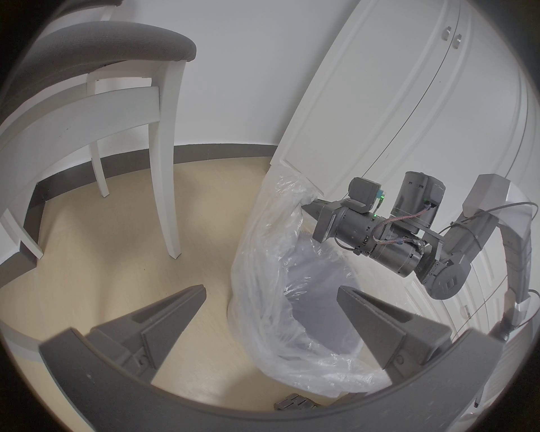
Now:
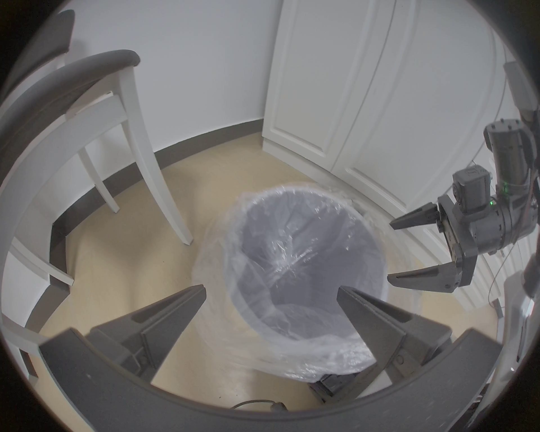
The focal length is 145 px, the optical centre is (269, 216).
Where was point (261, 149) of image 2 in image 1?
[264, 176]
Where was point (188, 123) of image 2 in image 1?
[204, 128]
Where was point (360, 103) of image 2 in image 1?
[371, 163]
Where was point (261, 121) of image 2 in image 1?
[274, 147]
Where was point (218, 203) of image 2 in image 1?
[213, 221]
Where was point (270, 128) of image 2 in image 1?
[280, 158]
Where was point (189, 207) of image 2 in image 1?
[183, 216]
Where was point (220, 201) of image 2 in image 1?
[215, 219]
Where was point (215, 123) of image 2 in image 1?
[229, 137]
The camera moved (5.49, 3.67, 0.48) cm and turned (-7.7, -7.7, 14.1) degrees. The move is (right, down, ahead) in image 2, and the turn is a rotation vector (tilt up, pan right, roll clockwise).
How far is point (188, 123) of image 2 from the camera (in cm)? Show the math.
Match in image 1: (204, 128)
Lens distortion: too large to triangulate
Depth ≈ 54.1 cm
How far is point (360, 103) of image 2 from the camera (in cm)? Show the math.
Match in image 1: (371, 163)
Lens distortion: too large to triangulate
Depth ≈ 34.7 cm
